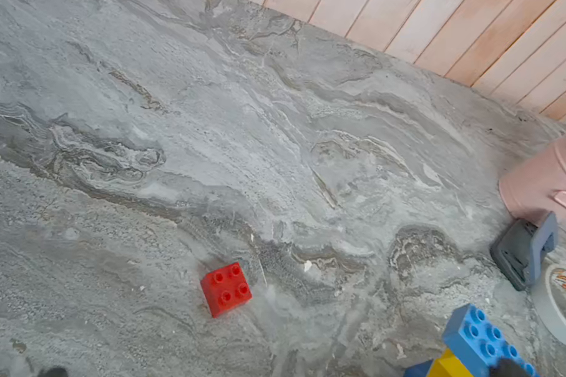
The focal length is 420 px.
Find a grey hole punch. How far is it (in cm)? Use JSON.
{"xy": [518, 243], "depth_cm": 54.0}
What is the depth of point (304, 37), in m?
0.614
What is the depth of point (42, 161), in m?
0.361
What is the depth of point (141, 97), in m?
0.439
